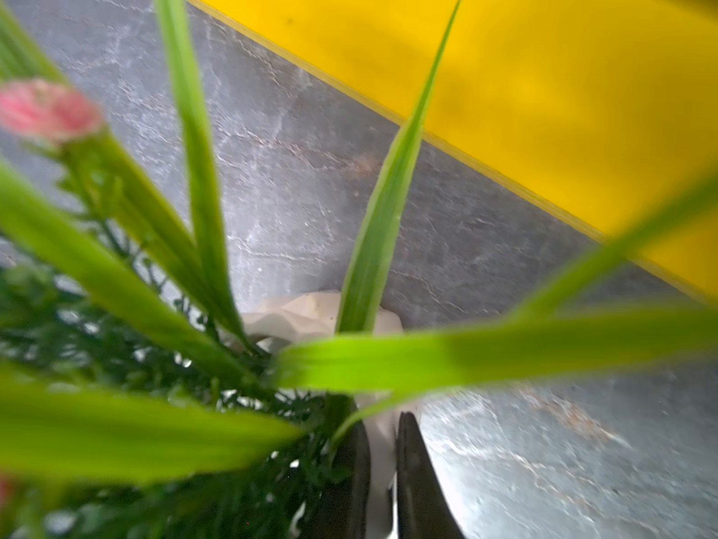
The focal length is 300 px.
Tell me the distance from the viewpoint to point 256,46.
0.196 m.
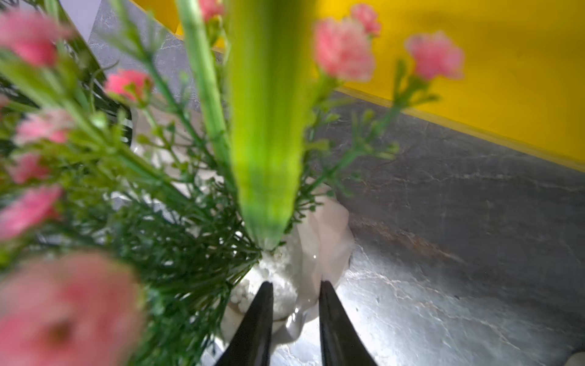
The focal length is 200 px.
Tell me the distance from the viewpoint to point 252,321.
0.070 m.
